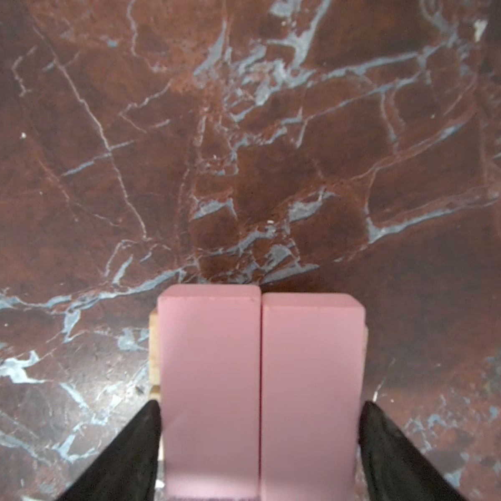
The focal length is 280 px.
* **depth at the pink block at (210, 317) (metres):** 0.081
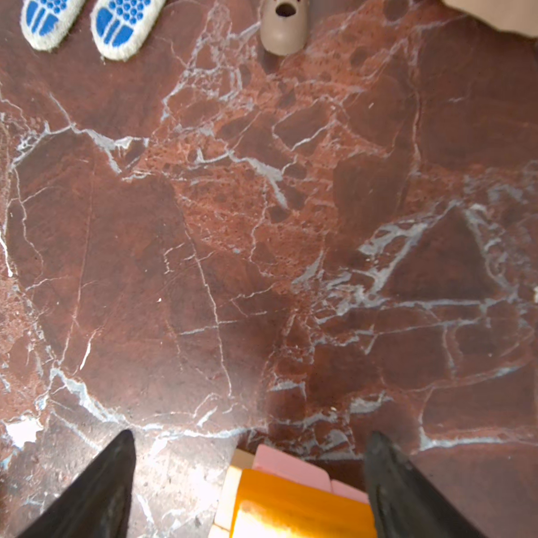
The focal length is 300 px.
* **depth at the orange block at (279, 509) (metres):** 0.097
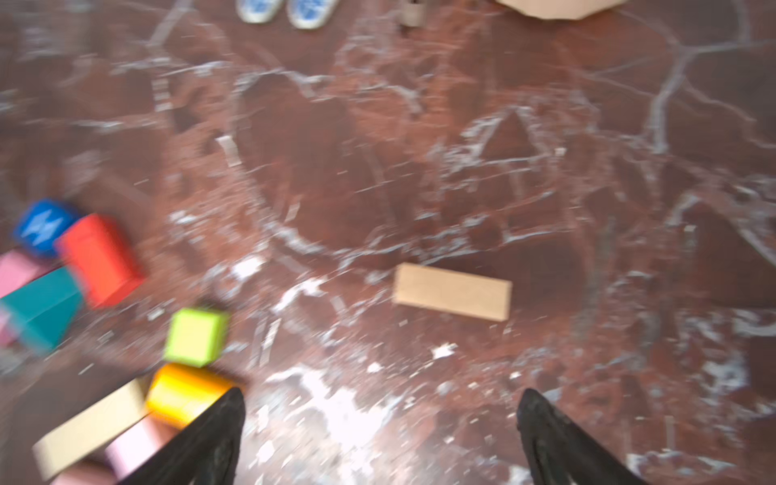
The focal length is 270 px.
* **depth at the orange block at (93, 246) (metres):** 0.205
